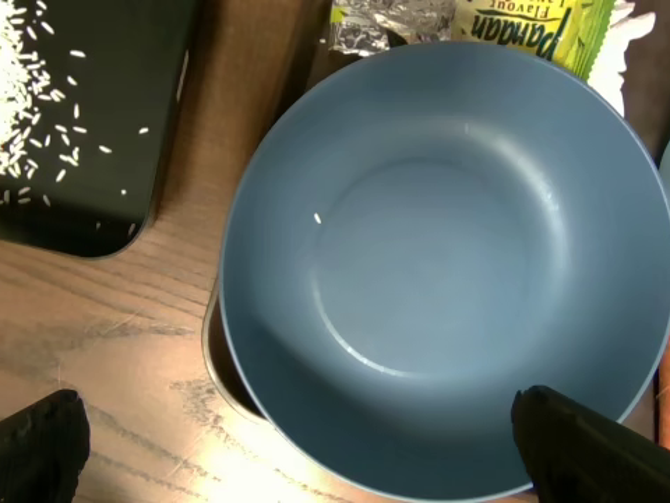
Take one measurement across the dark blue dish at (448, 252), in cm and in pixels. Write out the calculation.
Physical span ≈ 20.3 cm
Opposite edges: (254, 404), (635, 135)
Span in the image = √((635 - 254)² + (404 - 135)²) = 466 px
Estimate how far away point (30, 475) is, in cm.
8.1
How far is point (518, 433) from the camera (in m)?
0.092
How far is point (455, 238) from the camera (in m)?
0.242
